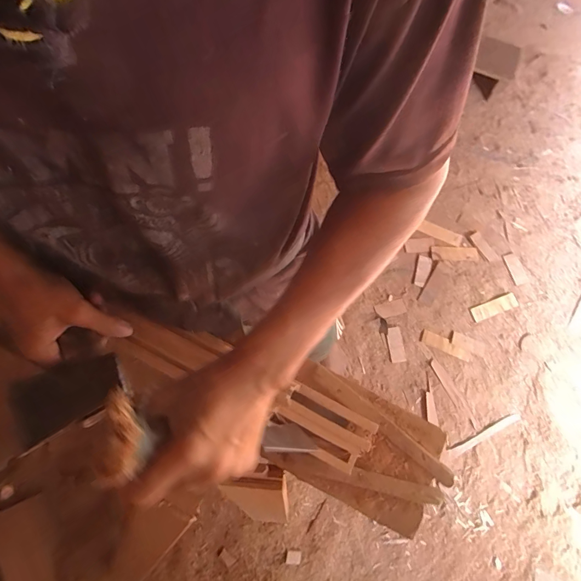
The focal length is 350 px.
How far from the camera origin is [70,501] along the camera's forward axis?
98.6 centimetres

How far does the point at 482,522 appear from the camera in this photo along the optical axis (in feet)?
3.595

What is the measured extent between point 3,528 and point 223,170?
1175mm

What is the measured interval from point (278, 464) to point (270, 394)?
26.2cm

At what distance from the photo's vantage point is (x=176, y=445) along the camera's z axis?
0.250 meters

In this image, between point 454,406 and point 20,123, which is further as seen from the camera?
point 454,406

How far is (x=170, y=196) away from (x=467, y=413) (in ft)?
4.310

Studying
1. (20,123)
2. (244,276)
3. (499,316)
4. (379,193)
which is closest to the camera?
(20,123)

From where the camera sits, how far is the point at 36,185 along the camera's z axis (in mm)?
208

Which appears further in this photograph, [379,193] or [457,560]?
[457,560]

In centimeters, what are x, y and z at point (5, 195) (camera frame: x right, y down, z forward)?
(-17.3, -5.8, 21.4)

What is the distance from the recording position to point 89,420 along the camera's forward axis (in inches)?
14.17

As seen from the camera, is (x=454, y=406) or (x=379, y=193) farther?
(x=454, y=406)

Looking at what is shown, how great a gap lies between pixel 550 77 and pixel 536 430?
5.251ft

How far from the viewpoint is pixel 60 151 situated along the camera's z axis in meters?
0.180

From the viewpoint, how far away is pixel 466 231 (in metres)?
1.443

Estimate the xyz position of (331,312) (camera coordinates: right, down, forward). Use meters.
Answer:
(0.036, 0.019, 0.307)

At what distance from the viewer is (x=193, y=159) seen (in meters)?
0.186

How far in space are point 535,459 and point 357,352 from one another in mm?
664

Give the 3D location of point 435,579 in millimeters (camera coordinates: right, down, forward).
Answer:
(433, 864, 1049)

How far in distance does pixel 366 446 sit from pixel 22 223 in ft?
1.370

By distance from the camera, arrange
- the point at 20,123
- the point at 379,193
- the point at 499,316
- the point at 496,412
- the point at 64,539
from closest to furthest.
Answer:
the point at 20,123, the point at 379,193, the point at 64,539, the point at 496,412, the point at 499,316

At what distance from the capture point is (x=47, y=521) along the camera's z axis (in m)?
0.936
